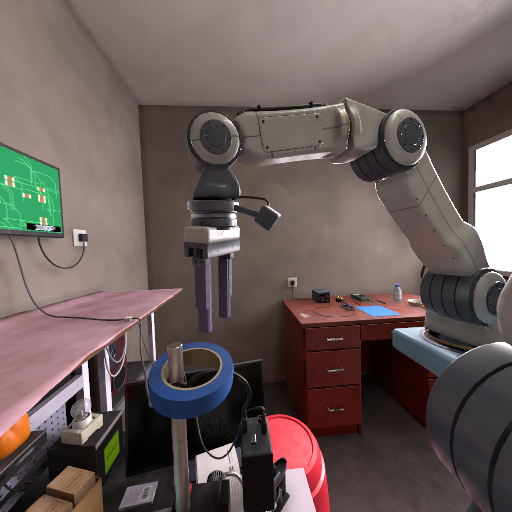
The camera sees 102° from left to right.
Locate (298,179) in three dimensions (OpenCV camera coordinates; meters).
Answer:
(0.386, -0.695, 1.855)

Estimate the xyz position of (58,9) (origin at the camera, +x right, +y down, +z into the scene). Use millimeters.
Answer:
(-935, -1167, 967)

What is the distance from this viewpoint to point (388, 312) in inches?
55.49

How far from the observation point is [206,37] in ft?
3.928

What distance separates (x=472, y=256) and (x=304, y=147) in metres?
0.363

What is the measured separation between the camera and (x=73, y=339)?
0.546m

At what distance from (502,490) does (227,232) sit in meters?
0.273

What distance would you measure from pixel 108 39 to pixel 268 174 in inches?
50.37

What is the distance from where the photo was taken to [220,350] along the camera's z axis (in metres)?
0.326

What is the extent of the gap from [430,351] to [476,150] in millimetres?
2492

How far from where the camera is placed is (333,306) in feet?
5.250

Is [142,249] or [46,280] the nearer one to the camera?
[46,280]

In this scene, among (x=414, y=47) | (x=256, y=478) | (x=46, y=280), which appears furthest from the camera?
(x=414, y=47)

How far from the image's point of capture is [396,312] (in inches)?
55.28

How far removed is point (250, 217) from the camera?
1835 mm

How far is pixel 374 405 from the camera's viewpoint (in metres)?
1.594

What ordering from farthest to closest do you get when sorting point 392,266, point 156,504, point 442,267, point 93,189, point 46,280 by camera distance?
point 392,266 → point 93,189 → point 46,280 → point 156,504 → point 442,267

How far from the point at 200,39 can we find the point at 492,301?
1.766m

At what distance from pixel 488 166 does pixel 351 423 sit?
7.773 feet

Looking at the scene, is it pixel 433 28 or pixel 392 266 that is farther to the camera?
pixel 392 266

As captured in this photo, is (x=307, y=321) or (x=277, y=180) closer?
(x=307, y=321)

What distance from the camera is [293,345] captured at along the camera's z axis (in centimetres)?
154.7

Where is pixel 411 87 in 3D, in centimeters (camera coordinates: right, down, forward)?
(124.6, -135.0, 163.7)
